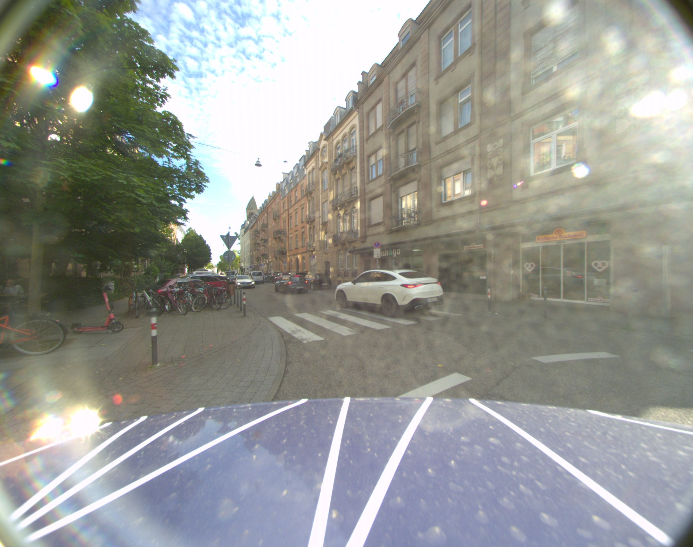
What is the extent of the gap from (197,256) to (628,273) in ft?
239

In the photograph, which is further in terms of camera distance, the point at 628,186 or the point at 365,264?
the point at 365,264

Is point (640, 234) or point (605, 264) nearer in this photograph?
point (640, 234)

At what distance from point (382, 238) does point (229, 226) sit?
30.8 meters

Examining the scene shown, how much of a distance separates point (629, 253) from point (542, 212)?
2.84m

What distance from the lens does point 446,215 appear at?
13.1m

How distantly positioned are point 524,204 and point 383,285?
6849mm

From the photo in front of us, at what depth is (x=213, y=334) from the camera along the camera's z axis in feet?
22.2

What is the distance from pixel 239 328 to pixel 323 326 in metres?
2.61

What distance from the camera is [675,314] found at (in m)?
6.64

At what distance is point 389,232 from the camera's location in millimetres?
16942

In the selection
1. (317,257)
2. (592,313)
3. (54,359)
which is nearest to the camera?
(54,359)

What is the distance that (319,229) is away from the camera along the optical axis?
2814 centimetres

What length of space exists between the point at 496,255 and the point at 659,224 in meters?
4.49

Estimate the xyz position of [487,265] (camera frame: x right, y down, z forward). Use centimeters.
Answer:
(629, -49, 1095)

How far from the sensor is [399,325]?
7.43 m

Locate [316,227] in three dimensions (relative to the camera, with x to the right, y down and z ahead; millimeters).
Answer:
(-3747, -5781, 28979)

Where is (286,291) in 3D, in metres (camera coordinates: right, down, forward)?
(-4.45, 1.09, 17.61)

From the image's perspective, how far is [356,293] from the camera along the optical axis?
908cm

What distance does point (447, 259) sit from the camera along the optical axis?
505 inches

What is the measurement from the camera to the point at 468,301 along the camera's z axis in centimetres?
1164

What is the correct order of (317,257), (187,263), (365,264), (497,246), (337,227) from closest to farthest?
1. (497,246)
2. (365,264)
3. (337,227)
4. (317,257)
5. (187,263)

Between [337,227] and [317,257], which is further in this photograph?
[317,257]
